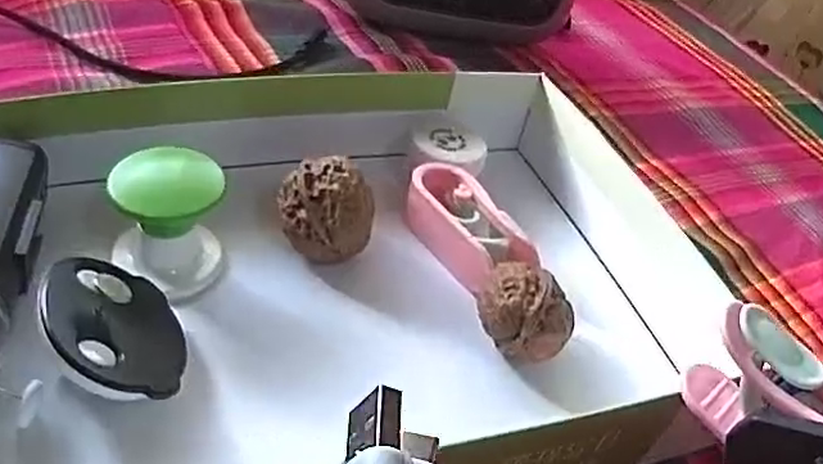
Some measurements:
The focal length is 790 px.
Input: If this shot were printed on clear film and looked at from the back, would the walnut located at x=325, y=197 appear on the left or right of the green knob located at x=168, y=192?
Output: left
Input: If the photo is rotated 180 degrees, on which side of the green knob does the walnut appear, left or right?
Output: left
